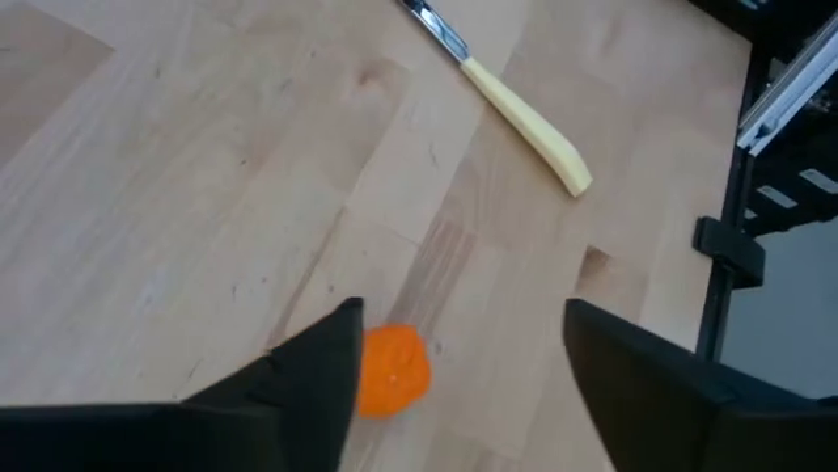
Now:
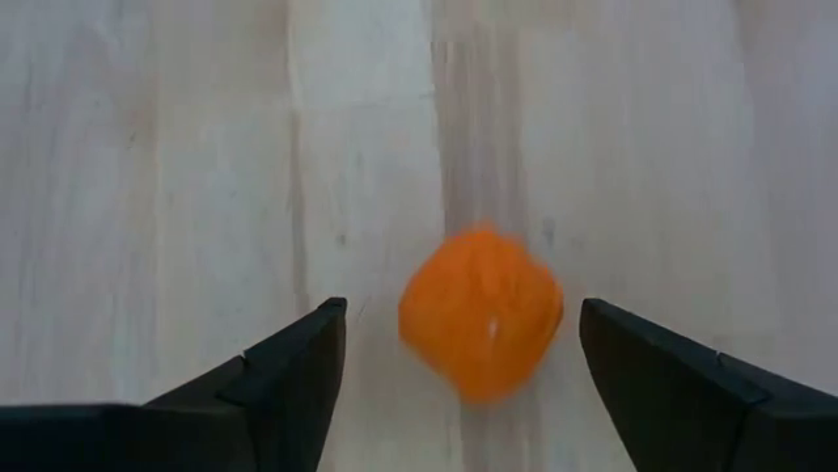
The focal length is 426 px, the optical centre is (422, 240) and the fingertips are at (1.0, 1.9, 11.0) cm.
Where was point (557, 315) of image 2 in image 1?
[425, 389]
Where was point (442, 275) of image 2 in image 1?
[381, 341]
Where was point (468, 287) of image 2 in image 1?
[391, 354]
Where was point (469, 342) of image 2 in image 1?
[376, 381]
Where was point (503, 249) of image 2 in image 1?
[416, 345]
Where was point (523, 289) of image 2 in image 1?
[416, 368]
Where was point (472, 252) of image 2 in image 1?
[401, 338]
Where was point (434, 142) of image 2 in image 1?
[406, 270]
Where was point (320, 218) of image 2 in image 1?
[325, 271]
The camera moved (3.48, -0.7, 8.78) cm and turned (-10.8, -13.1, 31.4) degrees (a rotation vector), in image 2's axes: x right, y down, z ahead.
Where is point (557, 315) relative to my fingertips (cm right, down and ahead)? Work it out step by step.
In image 1: (425, 389)
Lens distortion: small
Corrected for the turn = (425, 389) rotated by (10.8, 13.1, -31.4) degrees = (575, 262)
Disparity in y = 262 - 315 = -53 px
Pixels from centre = 262 - 240 = 22 px
Depth = (focal length · move down - pixels from centre · move ahead) / disparity = (426 · (-0.7) - 22 · 8.78) / (-53) = (-298.2 - 193.16) / (-53) = -491.36 / (-53) = 9.3 cm
Right of the camera = (x - centre x) · depth / focal length = (557 - 422) · 9.3 / 426 = 2.9 cm
Down from the camera = (y - centre y) · depth / focal length = (315 - 240) · 9.3 / 426 = 1.6 cm
Offset = (right, down, depth) - fingertips = (2.9, 1.6, 9.3) - (1.0, 1.9, 11.0) = (1.9, -0.3, -1.7) cm
Between the fingers? yes
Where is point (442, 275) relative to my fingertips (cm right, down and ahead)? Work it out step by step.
In image 1: (381, 341)
Lens distortion: small
Corrected for the turn = (381, 341) rotated by (10.8, 13.1, -31.4) degrees = (511, 244)
Disparity in x = 511 - 442 = 69 px
Pixels from centre = 511 - 422 = 89 px
Depth = (focal length · move right - pixels from centre · move ahead) / disparity = (426 · 3.48 - 89 · 8.78) / 69 = (1482.48 - 781.42) / 69 = 701.06 / 69 = 10.2 cm
Right of the camera = (x - centre x) · depth / focal length = (442 - 422) · 10.2 / 426 = 0.5 cm
Down from the camera = (y - centre y) · depth / focal length = (275 - 240) · 10.2 / 426 = 0.8 cm
Offset = (right, down, depth) - fingertips = (0.5, 0.8, 10.2) - (1.0, 1.9, 11.0) = (-0.5, -1.1, -0.8) cm
Between the fingers? maybe
